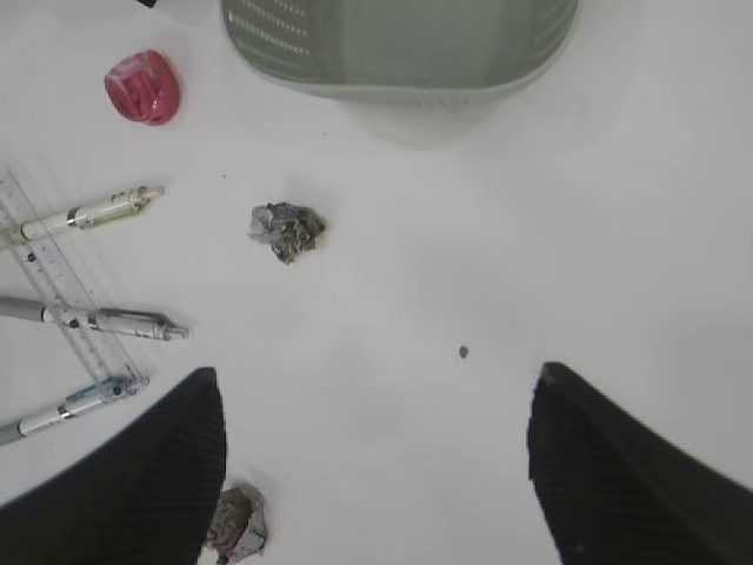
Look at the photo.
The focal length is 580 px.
Estimate the distance between the fingertips and the grey pen seen at (124, 323).

Looks like 28.6cm.

